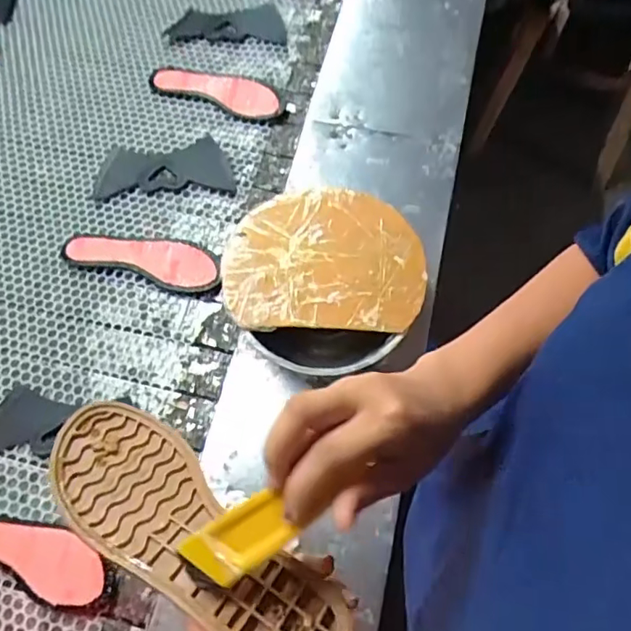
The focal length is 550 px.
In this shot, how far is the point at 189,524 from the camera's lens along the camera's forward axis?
0.34 m

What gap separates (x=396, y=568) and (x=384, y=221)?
0.41 metres

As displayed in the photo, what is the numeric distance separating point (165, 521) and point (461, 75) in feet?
2.75

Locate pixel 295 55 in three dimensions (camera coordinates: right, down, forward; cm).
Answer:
(-3.4, -44.8, 94.0)

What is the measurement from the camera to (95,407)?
1.360ft

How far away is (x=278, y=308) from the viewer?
2.114 ft

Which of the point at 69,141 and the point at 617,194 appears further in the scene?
the point at 617,194

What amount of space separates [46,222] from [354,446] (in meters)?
0.72

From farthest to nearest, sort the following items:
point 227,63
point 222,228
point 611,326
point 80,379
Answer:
point 227,63 > point 222,228 > point 80,379 > point 611,326

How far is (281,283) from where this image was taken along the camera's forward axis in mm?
656

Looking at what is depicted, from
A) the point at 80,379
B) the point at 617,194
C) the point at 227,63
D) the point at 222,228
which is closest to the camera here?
the point at 80,379

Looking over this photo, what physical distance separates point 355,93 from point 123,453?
2.317ft

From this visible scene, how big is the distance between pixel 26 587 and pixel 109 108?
0.71 metres

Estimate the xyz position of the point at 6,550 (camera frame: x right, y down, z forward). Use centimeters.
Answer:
(-35.6, 27.0, 62.9)

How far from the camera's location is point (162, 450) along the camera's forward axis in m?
0.39

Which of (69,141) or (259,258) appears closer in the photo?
(259,258)

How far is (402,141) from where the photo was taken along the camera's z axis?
0.84 meters

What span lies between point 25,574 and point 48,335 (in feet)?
0.98

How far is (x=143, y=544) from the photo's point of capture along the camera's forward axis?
0.33 metres

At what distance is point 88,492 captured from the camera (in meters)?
0.36

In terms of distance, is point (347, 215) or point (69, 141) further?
point (69, 141)

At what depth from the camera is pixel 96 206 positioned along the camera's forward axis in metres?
0.83

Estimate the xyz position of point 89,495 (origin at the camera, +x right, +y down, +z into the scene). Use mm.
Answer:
(-149, 119, 360)
